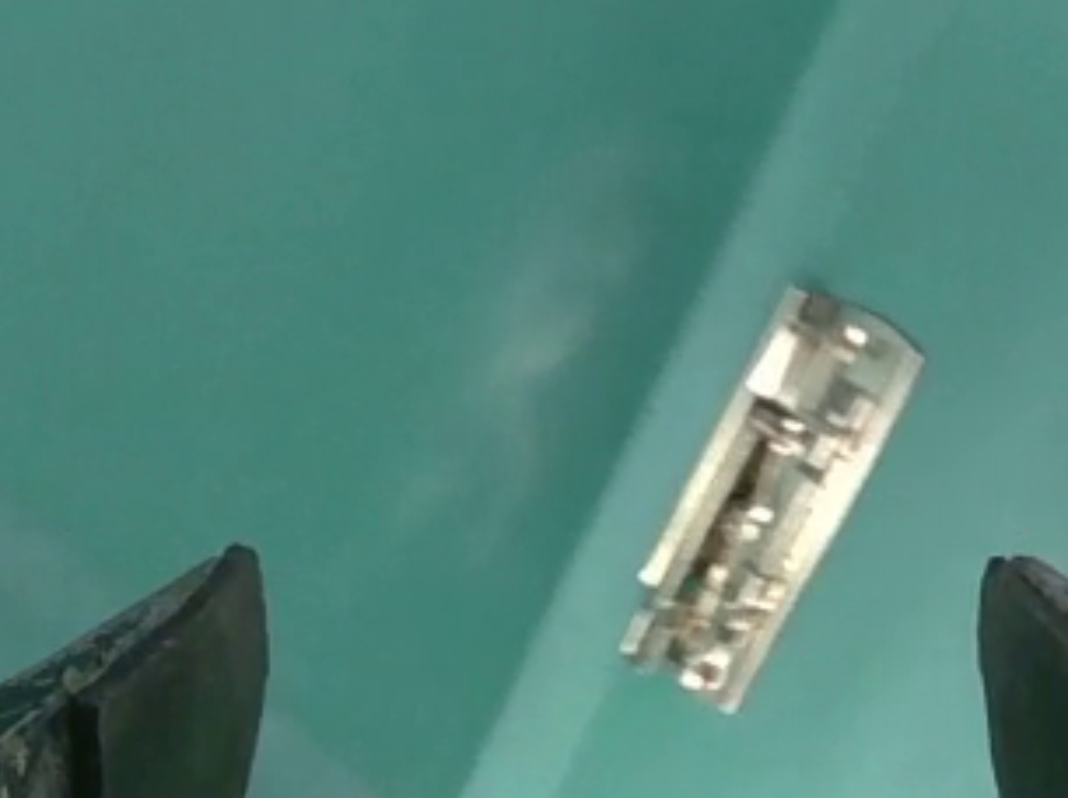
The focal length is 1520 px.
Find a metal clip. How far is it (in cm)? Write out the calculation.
Position in the image: (765, 498)
Opposite edges: (674, 673), (864, 314)
Size in the image = √((864 - 674)² + (673 - 314)²) = 406 px
Actual size ≈ 9.9 cm
Depth = focal length · actual size / size in the image = 1520 · 9.9 / 406 = 37.1 cm
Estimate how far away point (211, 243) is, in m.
0.246
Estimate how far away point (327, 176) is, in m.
0.258
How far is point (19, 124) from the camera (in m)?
0.212
